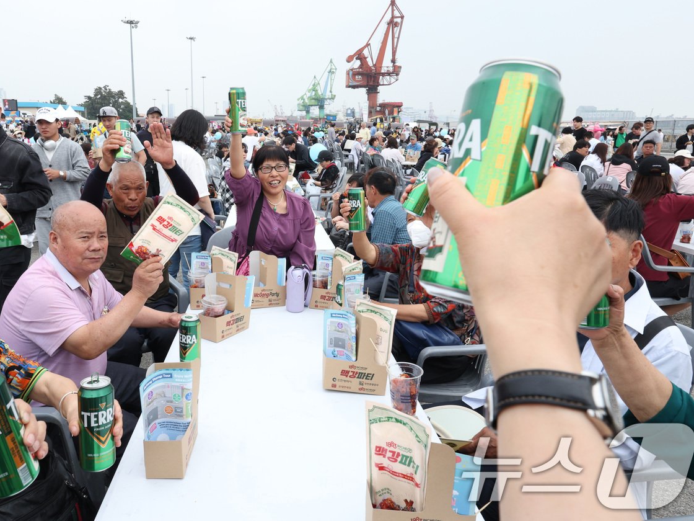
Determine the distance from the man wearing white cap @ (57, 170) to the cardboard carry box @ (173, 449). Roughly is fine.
around 8 feet
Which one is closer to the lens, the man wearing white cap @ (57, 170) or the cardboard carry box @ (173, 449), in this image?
the cardboard carry box
